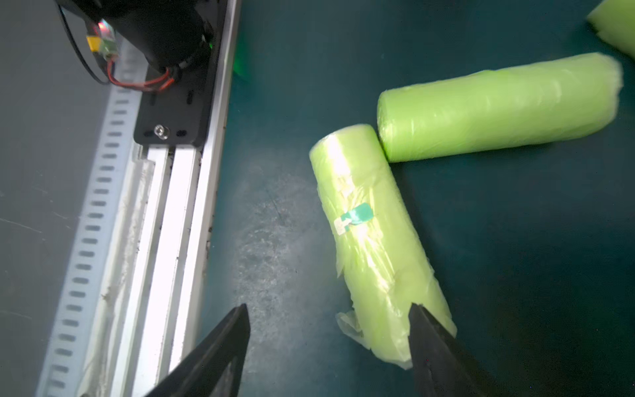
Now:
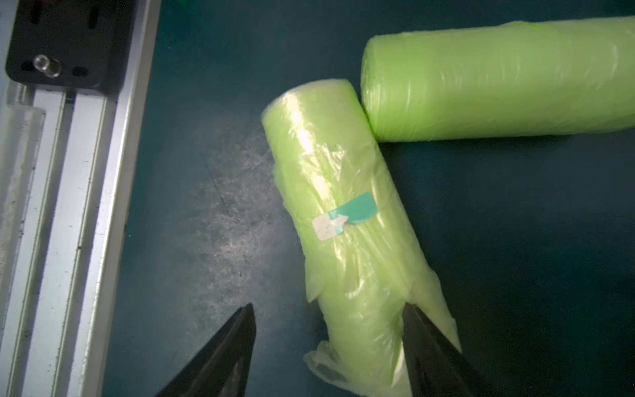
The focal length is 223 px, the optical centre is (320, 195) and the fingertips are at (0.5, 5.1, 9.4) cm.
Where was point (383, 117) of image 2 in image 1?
[395, 145]
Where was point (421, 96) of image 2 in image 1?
[421, 128]
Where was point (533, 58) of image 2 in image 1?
[498, 94]
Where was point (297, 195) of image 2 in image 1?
[331, 206]
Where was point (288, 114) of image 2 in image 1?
[326, 150]
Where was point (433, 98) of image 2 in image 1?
[429, 129]
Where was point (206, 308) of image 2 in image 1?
[271, 299]
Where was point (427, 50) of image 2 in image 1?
[422, 96]
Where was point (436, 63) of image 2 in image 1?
[429, 104]
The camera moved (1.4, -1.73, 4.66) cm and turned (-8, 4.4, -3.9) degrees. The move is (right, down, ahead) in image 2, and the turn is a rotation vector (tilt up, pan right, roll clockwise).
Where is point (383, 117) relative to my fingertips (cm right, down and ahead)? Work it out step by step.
Match in image 1: (395, 145)
Lens distortion: small
With the camera's turn undone = (395, 145) rotated by (8, -4.4, 3.9) degrees = (383, 117)
Parallax in x = 383 - 383 = 0 px, too small to triangulate
Estimated depth ≈ 11.3 cm
Right of the camera ≈ 3.2 cm
Down from the camera ≈ -3.7 cm
Offset = (right, down, depth) - fingertips = (3.2, -3.7, 11.3) - (0.5, 5.1, 9.4) = (2.7, -8.8, 1.9) cm
Between the fingers? no
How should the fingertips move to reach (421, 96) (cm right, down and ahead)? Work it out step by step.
Match in image 1: (421, 128)
Lens distortion: small
With the camera's turn undone = (421, 128) rotated by (8, -4.4, 3.9) degrees = (411, 102)
Parallax in x = 411 - 421 = -10 px
Pixels from centre = 411 - 320 = 91 px
Depth = (focal length × move right - pixels from centre × move ahead) / parallax = (223 × 1.4 - 91 × 4.66) / (-10) = (312.2 - 424.06) / (-10) = -111.86 / (-10) = 11.2 cm
Right of the camera ≈ 5.0 cm
Down from the camera ≈ -4.7 cm
Offset = (right, down, depth) - fingertips = (5.0, -4.7, 11.2) - (0.5, 5.1, 9.4) = (4.5, -9.8, 1.8) cm
Between the fingers? no
